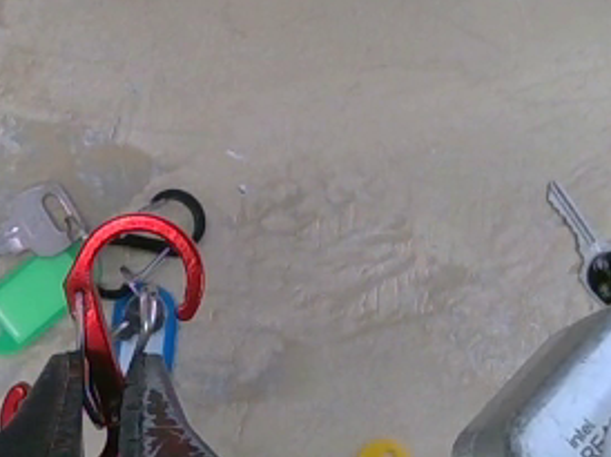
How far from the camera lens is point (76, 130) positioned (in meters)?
0.296

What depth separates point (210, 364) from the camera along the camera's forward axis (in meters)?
0.299

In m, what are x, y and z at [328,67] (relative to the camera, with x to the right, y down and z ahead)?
(0.008, -0.062, 0.342)

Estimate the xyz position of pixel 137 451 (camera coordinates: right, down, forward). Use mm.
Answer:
(-19, 25, 95)

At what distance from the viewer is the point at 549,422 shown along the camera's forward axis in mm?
151

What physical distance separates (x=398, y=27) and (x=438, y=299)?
0.359 feet

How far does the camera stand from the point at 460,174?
14.00 inches

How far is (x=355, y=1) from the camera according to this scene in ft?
1.156

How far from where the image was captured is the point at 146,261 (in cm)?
29.6

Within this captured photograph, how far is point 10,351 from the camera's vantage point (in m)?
0.270

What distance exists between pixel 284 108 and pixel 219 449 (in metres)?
0.127

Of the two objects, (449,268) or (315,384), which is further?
(449,268)

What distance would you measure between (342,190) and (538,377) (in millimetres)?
178

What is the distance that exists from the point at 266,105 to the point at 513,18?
122 millimetres

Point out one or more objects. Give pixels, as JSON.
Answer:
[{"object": "red keyring", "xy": [143, 268]}]

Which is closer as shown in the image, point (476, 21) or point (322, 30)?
point (322, 30)

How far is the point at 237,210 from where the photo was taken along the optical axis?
314 millimetres

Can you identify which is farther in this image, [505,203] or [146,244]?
[505,203]
